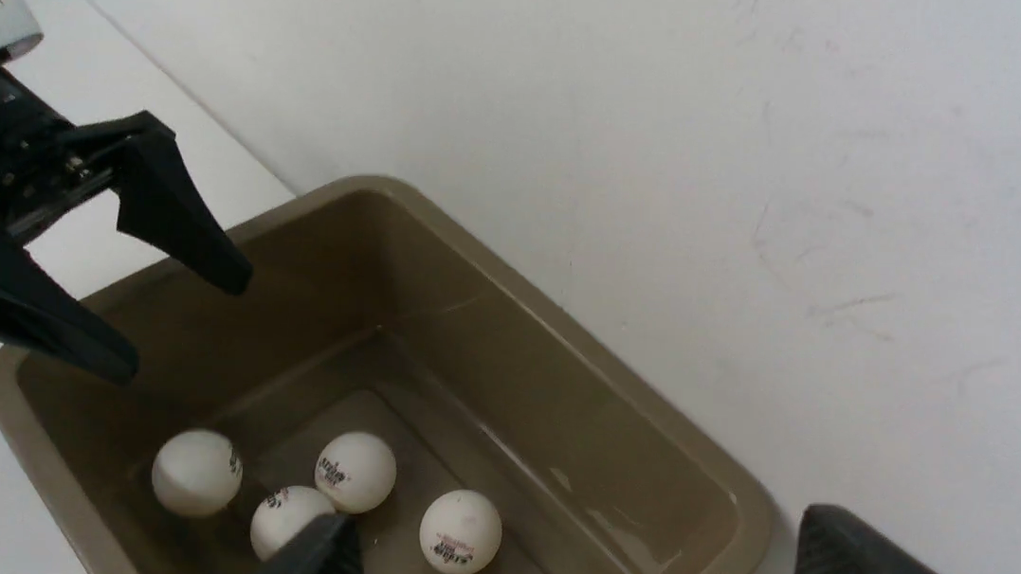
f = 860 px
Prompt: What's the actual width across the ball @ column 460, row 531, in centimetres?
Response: ~4.1 cm

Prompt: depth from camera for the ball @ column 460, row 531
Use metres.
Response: ~0.405 m

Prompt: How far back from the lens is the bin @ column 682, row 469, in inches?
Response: ~15.4 in

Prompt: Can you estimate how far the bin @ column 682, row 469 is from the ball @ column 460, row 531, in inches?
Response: ~4.3 in

